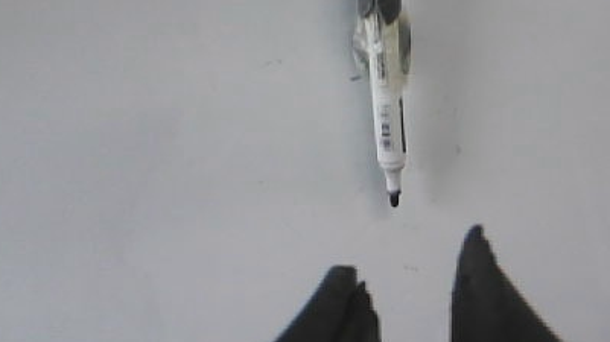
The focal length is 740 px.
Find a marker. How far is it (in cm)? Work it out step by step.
Pixel: (382, 40)
Endpoints: (359, 66), (408, 66)
Size in the image = 408 - 359 = 49 px
Physical size ≈ 2.4 cm
Depth = focal length × physical size / size in the image = 740 × 2.4 / 49 = 36.2 cm
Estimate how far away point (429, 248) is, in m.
0.410
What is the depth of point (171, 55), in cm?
36.9
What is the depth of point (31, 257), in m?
0.389
